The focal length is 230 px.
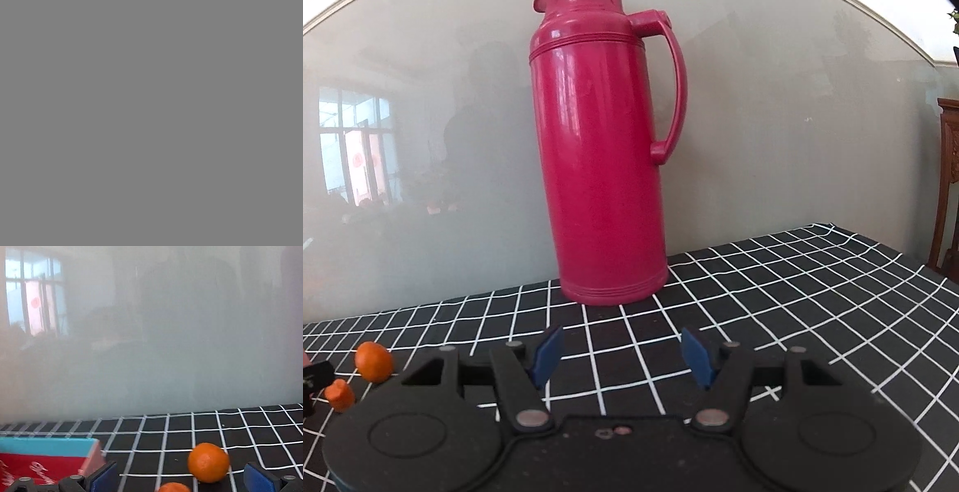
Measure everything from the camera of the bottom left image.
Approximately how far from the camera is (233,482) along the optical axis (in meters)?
0.20

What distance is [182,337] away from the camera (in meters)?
0.38

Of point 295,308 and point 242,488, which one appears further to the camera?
point 295,308

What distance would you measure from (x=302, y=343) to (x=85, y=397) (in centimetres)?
41.1

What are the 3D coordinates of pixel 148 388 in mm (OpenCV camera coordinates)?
(-5, 34, 405)

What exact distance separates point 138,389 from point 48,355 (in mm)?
187

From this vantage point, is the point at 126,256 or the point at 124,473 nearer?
the point at 124,473

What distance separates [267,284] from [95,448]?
0.35m

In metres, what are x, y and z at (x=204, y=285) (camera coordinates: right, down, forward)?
(0.080, -0.138, 0.353)

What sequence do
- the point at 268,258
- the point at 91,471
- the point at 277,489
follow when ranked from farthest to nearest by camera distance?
the point at 268,258 → the point at 91,471 → the point at 277,489

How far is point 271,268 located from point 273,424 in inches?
10.27

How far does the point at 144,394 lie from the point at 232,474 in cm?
22.6

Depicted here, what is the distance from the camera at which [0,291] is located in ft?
1.29

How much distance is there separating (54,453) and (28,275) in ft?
1.14

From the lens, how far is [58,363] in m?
0.42

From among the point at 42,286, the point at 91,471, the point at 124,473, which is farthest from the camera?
the point at 42,286

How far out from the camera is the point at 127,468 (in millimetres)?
247

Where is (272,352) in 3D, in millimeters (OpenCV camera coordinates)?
(206, -35, 362)

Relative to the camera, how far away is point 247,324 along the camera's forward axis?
0.36 metres

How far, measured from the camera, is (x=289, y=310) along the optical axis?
0.34 metres

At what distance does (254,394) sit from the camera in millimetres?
382

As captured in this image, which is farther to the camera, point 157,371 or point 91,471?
point 157,371

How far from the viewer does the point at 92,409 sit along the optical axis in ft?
1.41
